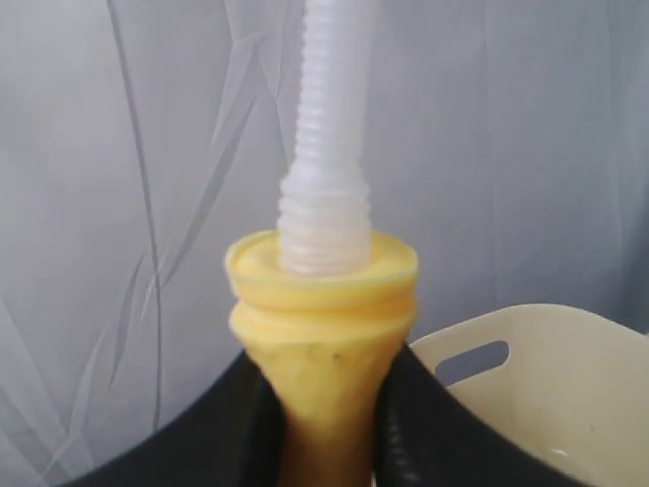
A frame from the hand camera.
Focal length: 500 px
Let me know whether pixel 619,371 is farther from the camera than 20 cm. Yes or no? yes
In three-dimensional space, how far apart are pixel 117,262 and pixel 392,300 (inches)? about 16.3 in
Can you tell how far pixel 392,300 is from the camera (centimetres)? about 9.1 cm
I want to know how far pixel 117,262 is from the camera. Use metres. about 0.454 m
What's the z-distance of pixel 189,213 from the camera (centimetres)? about 46.9 cm
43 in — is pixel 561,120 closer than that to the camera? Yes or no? yes
